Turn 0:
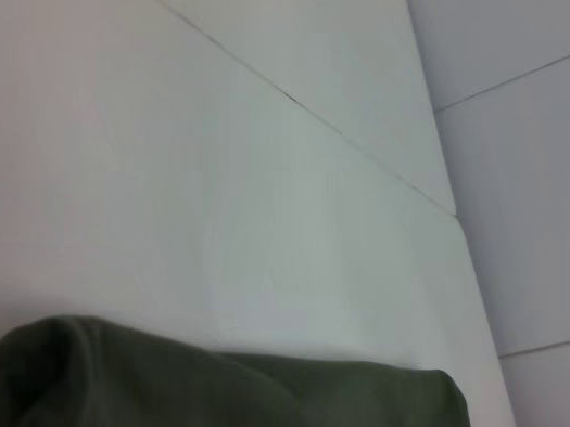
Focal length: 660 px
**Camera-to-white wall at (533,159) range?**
around 0.946 m

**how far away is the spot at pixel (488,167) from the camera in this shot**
around 0.977 m

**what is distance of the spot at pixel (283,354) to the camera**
around 0.428 m

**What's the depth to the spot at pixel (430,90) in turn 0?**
around 1.051 m

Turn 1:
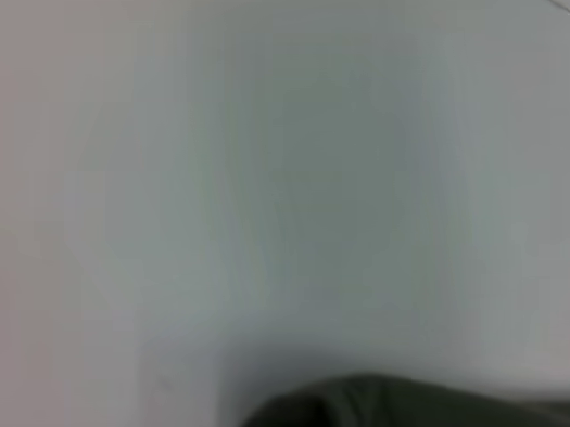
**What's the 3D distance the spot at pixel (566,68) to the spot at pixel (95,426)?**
around 0.316 m

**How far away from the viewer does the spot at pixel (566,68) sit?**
around 0.374 m

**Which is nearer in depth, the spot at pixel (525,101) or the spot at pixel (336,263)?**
the spot at pixel (336,263)

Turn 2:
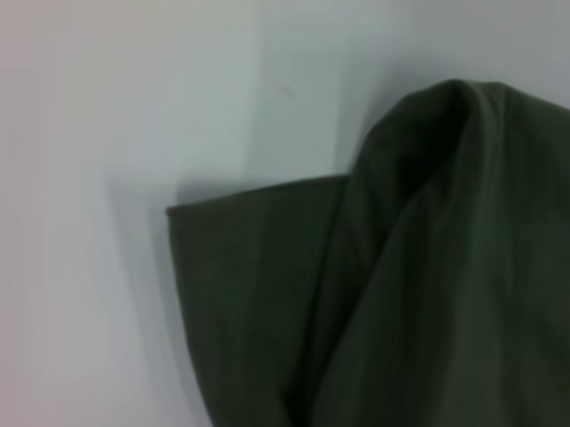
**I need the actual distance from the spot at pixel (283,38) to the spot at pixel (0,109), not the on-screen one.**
around 0.082 m

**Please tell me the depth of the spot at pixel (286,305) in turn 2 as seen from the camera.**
around 0.191 m

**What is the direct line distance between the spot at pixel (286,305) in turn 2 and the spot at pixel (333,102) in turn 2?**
around 0.063 m

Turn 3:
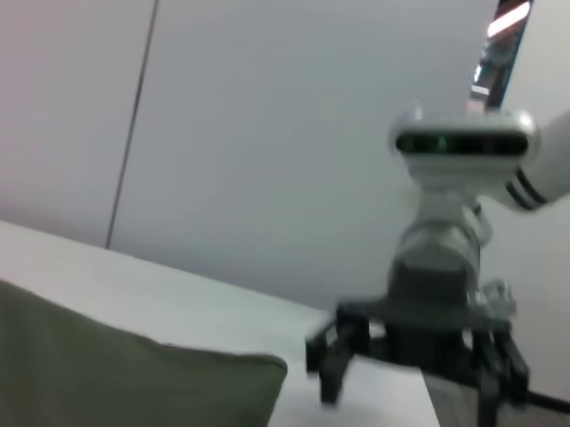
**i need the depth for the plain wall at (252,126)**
around 0.788 m

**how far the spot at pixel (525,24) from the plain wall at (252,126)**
around 2.001 m

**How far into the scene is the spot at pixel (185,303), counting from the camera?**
around 0.671 m

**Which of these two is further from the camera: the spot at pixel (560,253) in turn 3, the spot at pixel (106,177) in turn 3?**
the spot at pixel (560,253) in turn 3

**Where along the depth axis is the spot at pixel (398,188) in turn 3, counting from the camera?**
around 0.786 m

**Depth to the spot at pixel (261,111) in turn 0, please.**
around 0.518 m

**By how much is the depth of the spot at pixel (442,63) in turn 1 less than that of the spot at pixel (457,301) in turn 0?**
0.494 m

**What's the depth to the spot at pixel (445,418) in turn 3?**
around 2.087 m

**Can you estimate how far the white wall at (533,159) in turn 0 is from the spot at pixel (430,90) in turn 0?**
around 0.198 m

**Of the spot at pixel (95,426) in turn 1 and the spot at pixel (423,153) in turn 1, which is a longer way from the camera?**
the spot at pixel (423,153) in turn 1

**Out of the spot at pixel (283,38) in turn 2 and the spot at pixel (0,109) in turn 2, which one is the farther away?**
the spot at pixel (283,38) in turn 2

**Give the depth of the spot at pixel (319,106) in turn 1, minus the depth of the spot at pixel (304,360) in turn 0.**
-0.166 m

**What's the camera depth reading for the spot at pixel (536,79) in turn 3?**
around 2.477 m

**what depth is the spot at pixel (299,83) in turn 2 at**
around 0.198 m

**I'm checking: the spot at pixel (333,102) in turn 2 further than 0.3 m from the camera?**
nope

